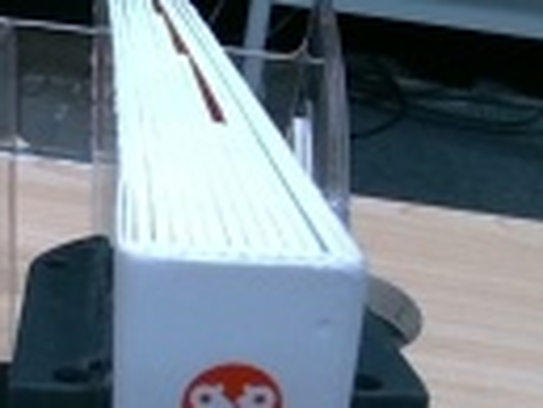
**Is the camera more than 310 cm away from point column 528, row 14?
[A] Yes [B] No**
B

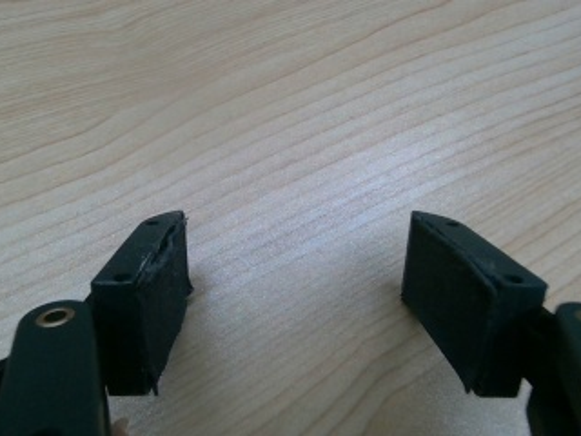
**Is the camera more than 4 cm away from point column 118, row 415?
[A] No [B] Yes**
B

